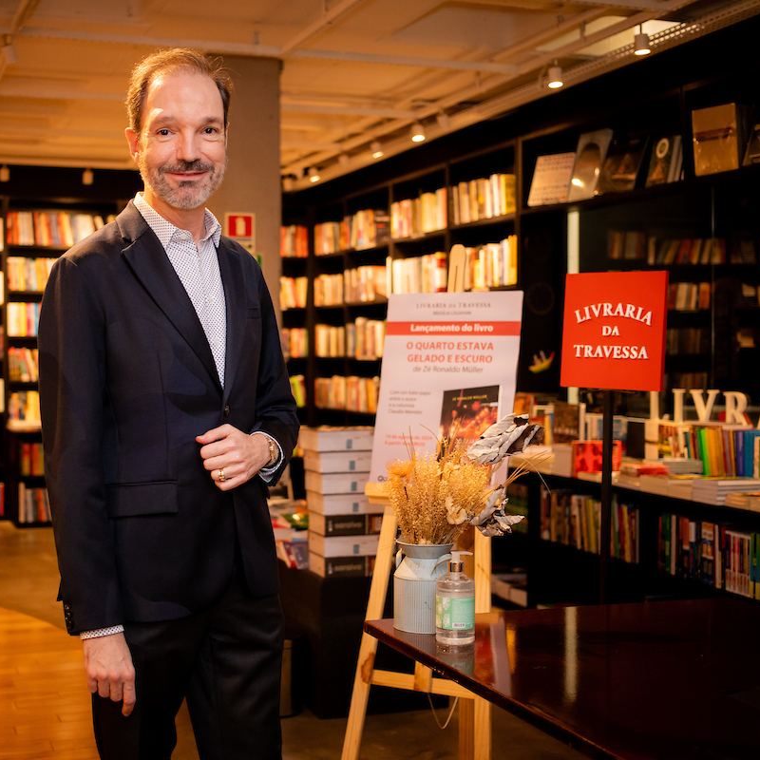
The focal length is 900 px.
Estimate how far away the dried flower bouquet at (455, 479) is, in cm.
175.3
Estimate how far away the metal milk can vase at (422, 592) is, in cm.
167.6
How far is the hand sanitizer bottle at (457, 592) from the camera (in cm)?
158.8
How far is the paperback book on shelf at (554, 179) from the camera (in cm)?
500.4
